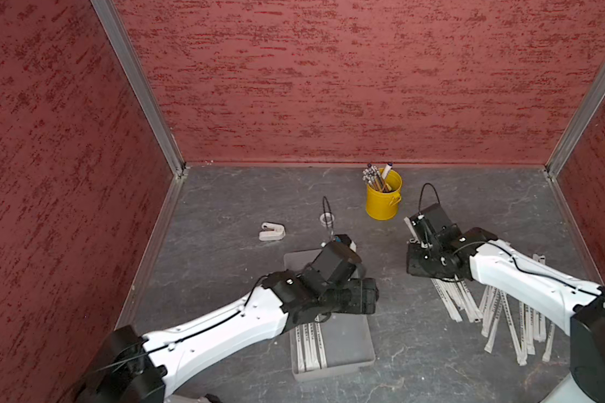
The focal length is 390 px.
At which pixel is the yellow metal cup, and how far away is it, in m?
(381, 205), 1.053 m
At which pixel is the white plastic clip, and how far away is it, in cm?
(270, 231), 105.7 cm
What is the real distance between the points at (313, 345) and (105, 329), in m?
0.491
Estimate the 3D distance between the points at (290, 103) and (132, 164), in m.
0.444
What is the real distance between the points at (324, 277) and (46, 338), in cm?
54.9
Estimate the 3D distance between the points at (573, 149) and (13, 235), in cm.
135.7
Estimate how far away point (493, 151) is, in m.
1.239
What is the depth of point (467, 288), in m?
0.968
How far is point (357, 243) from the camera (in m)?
1.055
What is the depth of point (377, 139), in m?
1.198
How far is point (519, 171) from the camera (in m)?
1.222
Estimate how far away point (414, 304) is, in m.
0.942
